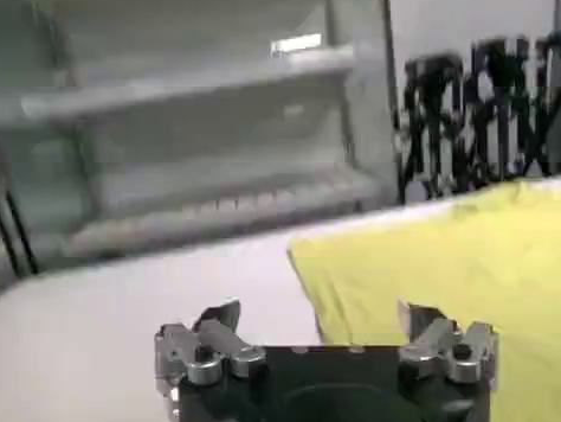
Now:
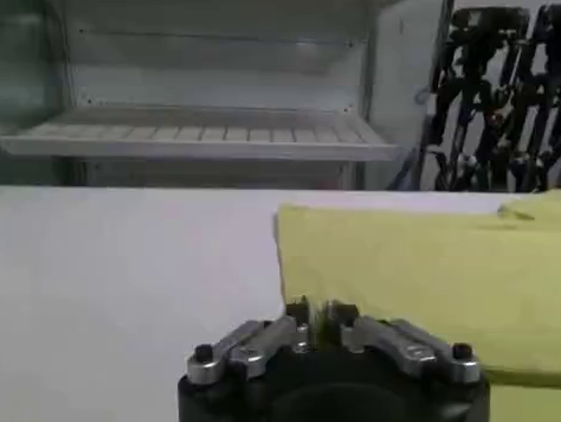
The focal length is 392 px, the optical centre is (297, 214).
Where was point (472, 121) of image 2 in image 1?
[441, 147]
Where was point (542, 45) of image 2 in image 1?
[483, 73]
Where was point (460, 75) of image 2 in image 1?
[423, 111]
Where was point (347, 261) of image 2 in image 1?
[343, 264]
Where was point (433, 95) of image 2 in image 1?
[397, 135]
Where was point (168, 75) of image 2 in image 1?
[180, 165]
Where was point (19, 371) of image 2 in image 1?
[150, 359]
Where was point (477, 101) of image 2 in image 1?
[442, 129]
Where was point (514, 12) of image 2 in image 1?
[448, 56]
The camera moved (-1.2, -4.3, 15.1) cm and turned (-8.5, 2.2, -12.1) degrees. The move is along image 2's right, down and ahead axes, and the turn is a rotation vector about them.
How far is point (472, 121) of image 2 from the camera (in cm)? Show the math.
Same point in image 1: (441, 147)
Lens distortion: small
With the camera's turn undone = (441, 147) rotated by (8.5, -2.2, 12.1) degrees = (446, 118)
Parallax in x = 446 - 472 = -26 px
Pixels from centre = 446 - 297 = 149 px
Depth = (focal length * move right - pixels from centre * move ahead) / parallax = (392 * (-1.2) - 149 * 15.1) / (-26) = (-470.4 - 2249.9) / (-26) = -2720.3 / (-26) = 104.6 cm
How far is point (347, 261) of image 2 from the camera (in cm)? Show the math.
Same point in image 1: (343, 264)
Lens distortion: small
With the camera's turn undone = (343, 264) rotated by (8.5, -2.2, 12.1) degrees = (322, 213)
Parallax in y = 213 - 261 = -48 px
Pixels from centre = 213 - 214 = -1 px
Depth = (focal length * move down - pixels from centre * move ahead) / parallax = (392 * (-4.3) - (-1) * 15.1) / (-48) = (-1685.6 - (-15.1)) / (-48) = -1670.5 / (-48) = 34.8 cm
